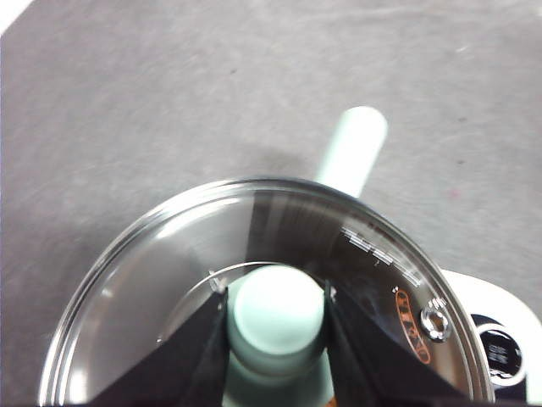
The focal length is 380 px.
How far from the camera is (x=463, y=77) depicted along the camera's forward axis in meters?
0.411

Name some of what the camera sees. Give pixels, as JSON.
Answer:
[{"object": "clear glass lid", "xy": [160, 281]}]

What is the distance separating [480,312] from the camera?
232 millimetres

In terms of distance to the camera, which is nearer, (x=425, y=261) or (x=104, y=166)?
(x=425, y=261)

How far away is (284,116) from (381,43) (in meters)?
0.152

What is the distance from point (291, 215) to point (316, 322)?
81 millimetres

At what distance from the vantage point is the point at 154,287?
6.62 inches

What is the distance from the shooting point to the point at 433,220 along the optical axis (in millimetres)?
334

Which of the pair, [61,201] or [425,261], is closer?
[425,261]

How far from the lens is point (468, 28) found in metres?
0.447

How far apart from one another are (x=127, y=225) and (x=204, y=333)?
0.880 ft

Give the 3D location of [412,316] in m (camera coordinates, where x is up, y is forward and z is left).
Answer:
(-0.047, 0.161, -0.056)

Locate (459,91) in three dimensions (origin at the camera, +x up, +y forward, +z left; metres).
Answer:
(0.117, 0.402, -0.189)

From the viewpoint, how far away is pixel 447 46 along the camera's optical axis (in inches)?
17.09

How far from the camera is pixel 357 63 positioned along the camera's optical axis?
1.392 feet

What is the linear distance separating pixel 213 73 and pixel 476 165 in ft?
0.926

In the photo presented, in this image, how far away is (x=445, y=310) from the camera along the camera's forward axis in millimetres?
157

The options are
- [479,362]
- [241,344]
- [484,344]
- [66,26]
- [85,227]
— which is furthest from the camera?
[66,26]
